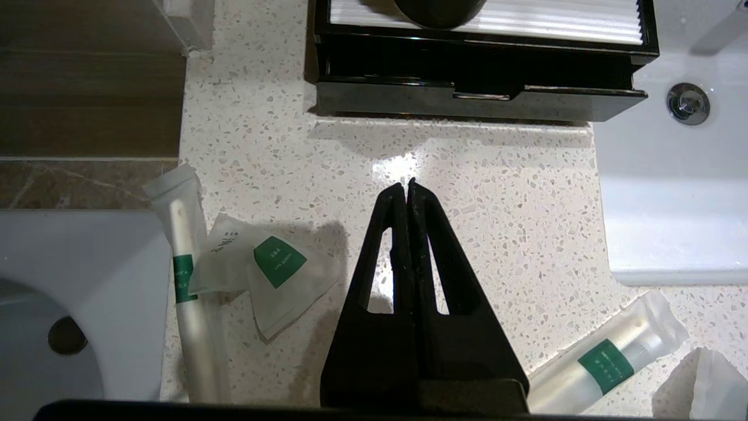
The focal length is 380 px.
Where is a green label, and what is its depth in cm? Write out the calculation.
Location: (279, 259)
Opposite edges: (262, 241), (292, 275)
Apparent size = √((292 - 262)² + (275 - 241)²) = 45 px
Actual size ≈ 2.7 cm
Distance = focal length × actual size / apparent size = 380 × 2.7 / 45 = 22.8 cm
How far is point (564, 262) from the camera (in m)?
0.279
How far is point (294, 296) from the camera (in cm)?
24.0
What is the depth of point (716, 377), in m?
0.251
